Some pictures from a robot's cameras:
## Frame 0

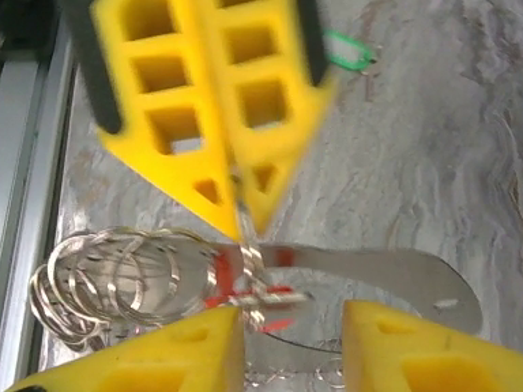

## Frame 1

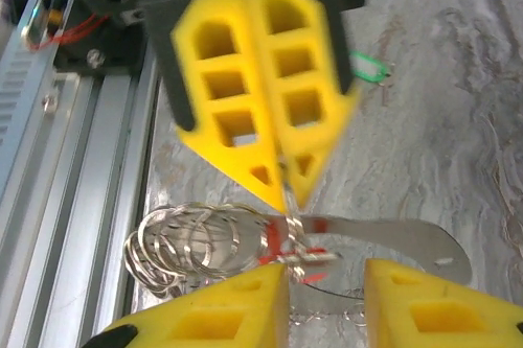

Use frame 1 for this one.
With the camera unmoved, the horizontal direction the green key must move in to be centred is left.
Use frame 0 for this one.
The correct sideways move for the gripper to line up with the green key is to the right.
